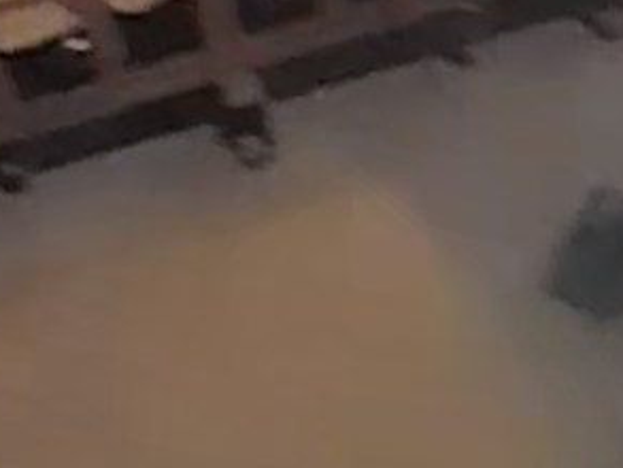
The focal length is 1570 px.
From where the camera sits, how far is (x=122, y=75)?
203.2cm

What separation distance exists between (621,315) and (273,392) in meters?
0.41

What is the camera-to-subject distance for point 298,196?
81.16 inches

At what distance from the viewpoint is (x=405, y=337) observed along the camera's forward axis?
1.82 meters

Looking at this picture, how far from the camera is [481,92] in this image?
2115mm

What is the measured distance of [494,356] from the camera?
68.75 inches

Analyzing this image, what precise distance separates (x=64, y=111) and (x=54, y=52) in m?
0.08

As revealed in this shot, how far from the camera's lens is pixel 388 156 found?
81.56 inches

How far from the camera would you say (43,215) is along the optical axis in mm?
2049

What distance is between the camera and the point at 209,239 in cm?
204.3

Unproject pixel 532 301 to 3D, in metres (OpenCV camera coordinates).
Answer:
(0.256, 0.077, 1.803)

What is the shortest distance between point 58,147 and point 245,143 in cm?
23.9

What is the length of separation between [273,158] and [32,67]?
12.65 inches

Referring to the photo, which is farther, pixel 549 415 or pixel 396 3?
pixel 396 3

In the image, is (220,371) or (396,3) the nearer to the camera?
(220,371)

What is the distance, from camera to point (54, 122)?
2.05 m

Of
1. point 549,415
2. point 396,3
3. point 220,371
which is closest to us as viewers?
point 549,415

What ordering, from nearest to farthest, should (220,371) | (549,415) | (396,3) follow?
(549,415) → (220,371) → (396,3)

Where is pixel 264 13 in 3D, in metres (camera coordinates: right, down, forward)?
(-0.060, -0.291, 2.106)

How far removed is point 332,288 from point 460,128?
0.951 feet

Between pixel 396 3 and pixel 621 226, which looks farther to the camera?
pixel 396 3

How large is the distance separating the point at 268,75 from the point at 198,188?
0.579ft

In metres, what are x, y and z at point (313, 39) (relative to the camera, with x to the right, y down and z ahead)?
(0.004, -0.255, 2.085)
